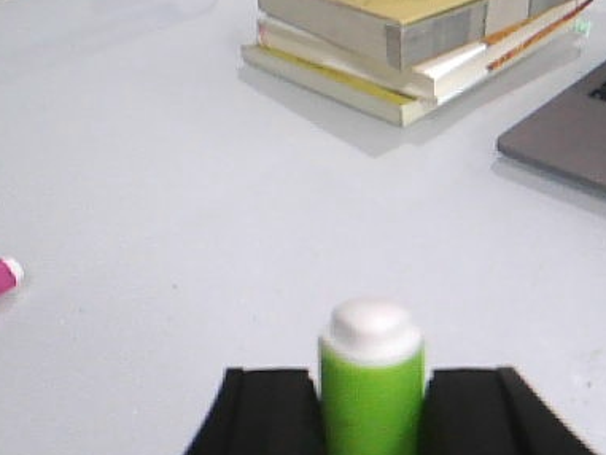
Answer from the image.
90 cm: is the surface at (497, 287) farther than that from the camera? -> No.
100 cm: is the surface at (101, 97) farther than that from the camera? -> No.
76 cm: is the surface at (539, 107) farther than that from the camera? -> No.
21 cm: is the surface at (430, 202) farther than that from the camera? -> Yes.
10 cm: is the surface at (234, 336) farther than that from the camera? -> Yes.
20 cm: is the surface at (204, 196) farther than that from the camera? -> Yes.
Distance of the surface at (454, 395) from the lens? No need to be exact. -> 11 cm.
